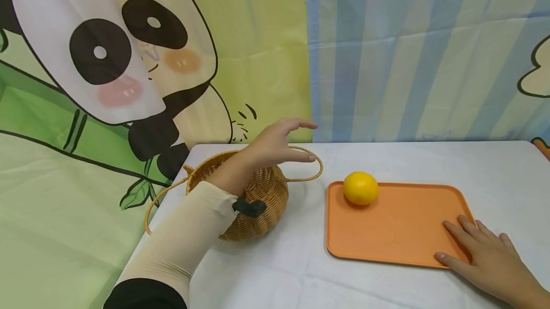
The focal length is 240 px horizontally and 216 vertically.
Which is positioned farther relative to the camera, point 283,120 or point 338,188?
point 338,188

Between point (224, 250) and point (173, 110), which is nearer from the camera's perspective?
point (224, 250)

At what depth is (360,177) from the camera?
0.577 metres

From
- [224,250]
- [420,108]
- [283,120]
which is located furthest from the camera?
[420,108]

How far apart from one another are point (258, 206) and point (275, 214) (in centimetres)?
9.3

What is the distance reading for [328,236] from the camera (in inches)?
21.15

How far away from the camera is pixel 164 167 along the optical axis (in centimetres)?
73.4

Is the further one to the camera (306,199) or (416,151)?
(416,151)

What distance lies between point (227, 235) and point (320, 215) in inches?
8.84

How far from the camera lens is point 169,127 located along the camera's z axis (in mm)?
731

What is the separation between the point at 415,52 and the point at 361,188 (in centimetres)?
35.9

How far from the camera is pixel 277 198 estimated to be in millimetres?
501

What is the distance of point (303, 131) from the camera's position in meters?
0.788

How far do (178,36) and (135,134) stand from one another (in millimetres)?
298

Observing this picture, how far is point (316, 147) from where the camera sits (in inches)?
30.19

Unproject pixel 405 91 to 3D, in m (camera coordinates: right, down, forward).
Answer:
(0.329, -0.178, 0.633)

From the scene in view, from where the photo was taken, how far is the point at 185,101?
73.4cm

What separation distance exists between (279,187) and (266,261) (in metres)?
0.183

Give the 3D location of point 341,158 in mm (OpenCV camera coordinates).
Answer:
(193, 14, 710)

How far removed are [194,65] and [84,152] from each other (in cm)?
34.8

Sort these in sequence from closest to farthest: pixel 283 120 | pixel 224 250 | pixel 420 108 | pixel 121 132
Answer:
pixel 283 120, pixel 224 250, pixel 121 132, pixel 420 108

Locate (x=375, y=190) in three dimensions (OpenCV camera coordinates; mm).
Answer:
(231, 94, 566)

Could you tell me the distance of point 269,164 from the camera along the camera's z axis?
43.0 cm
